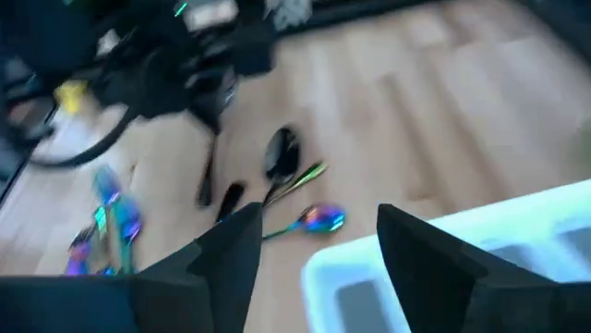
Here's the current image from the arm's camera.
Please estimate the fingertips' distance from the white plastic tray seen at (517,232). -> about 0.212 m
